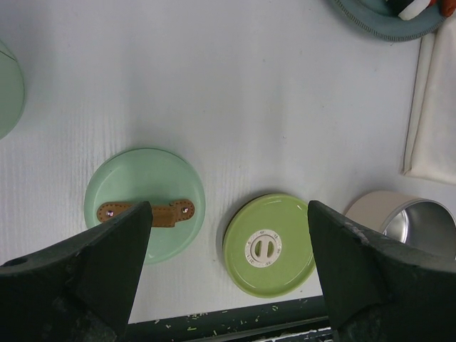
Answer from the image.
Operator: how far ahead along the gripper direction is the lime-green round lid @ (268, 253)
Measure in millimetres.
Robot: 42
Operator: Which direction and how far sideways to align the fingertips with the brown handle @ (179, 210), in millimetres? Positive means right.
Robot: -44
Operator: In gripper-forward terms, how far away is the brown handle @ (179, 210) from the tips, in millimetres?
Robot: 52
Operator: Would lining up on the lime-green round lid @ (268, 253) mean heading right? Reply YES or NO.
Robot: YES.
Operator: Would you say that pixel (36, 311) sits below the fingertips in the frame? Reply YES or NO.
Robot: YES.
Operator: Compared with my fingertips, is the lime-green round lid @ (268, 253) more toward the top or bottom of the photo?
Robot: Bottom.
